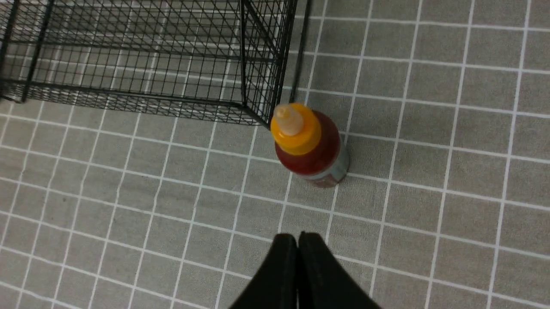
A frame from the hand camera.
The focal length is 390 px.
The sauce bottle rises 6.0 inches from the countertop.
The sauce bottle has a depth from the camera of 10.0 inches.
